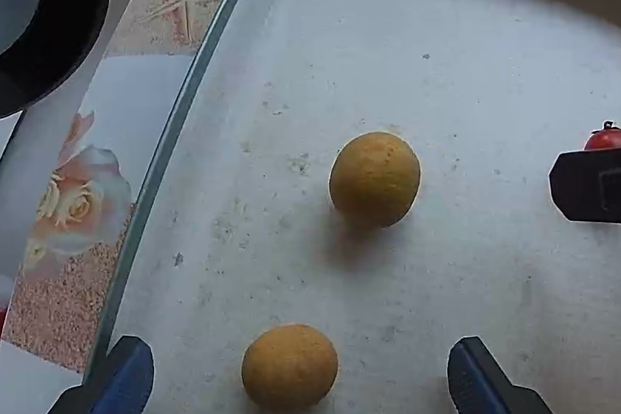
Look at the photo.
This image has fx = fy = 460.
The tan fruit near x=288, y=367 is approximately 0.025 m in width.
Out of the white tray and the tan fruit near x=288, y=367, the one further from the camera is the white tray.
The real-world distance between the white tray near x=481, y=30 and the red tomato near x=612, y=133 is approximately 0.068 m.
